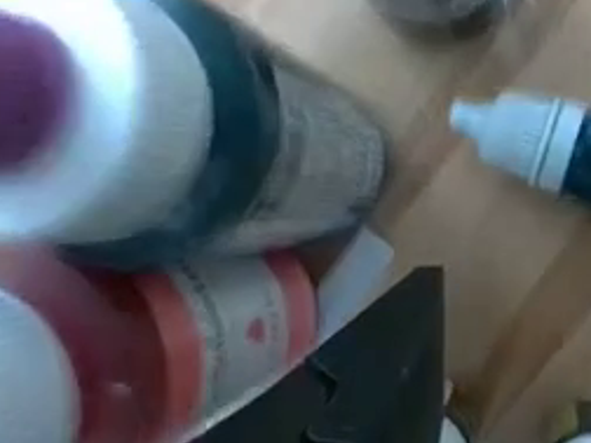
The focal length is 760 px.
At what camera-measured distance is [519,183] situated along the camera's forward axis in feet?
0.51

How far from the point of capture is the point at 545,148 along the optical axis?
13.3 cm

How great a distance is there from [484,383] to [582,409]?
2.1cm

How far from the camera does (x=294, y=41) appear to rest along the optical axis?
17.2cm

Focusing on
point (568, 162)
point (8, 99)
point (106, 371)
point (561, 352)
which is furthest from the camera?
point (561, 352)

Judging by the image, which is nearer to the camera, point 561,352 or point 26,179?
point 26,179

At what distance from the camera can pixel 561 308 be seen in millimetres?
154

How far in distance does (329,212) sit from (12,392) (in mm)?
64

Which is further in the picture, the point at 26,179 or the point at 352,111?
the point at 352,111

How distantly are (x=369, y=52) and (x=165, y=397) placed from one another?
92mm

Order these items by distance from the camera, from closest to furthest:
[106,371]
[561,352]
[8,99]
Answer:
[8,99]
[106,371]
[561,352]

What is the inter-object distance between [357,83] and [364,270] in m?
0.04

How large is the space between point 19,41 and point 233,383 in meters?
0.07

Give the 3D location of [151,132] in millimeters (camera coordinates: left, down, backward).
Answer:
(13, -9, -77)

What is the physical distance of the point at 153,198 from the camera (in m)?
0.08

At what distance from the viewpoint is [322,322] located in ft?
0.56

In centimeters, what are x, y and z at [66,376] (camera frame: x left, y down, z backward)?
(2.3, 1.6, -8.9)

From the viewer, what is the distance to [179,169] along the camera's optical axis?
0.275ft

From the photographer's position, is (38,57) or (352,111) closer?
(38,57)

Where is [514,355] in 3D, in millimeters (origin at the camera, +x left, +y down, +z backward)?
(-46, 29, -157)

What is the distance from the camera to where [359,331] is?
84 mm

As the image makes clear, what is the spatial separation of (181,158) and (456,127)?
0.08 meters

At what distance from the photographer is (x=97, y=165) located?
2.95 inches
